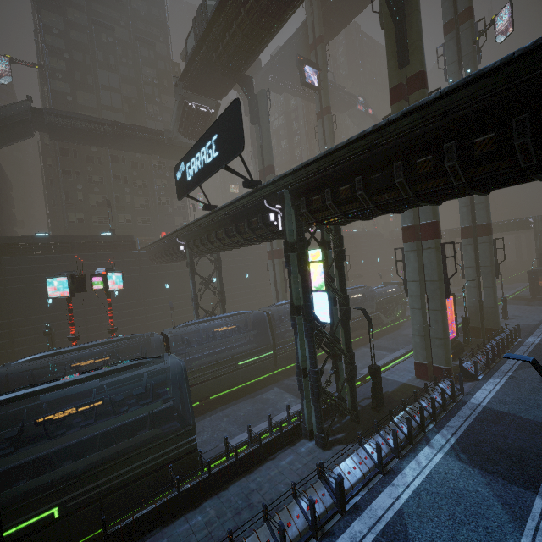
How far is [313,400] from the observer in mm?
12445

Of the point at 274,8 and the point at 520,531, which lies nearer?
the point at 520,531

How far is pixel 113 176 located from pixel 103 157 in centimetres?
330

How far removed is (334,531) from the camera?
8.59 m

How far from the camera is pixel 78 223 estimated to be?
37469 millimetres

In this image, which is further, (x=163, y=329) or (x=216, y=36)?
(x=163, y=329)

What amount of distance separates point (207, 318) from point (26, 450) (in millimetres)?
12211

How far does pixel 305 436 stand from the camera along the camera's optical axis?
43.2ft

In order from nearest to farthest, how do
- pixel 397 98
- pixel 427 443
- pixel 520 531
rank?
pixel 520 531 → pixel 427 443 → pixel 397 98

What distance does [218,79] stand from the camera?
29391 millimetres

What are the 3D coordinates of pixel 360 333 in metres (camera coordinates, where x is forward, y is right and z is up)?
(31.41, 10.35, -7.21)

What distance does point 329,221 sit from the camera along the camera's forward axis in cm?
1162

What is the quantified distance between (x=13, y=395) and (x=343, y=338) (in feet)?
43.6

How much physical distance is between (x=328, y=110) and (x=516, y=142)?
34280mm

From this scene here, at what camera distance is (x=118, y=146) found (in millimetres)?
35875

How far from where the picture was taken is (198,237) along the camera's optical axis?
20016mm

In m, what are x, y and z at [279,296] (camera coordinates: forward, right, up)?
(29.69, 0.97, -2.83)

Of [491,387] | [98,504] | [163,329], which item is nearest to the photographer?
[98,504]

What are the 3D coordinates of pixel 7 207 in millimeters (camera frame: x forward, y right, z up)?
(39906, -38846, 9291)

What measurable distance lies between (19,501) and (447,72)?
125ft

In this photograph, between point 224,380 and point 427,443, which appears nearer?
point 427,443

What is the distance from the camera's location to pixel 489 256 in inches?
908

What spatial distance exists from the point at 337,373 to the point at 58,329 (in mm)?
28841
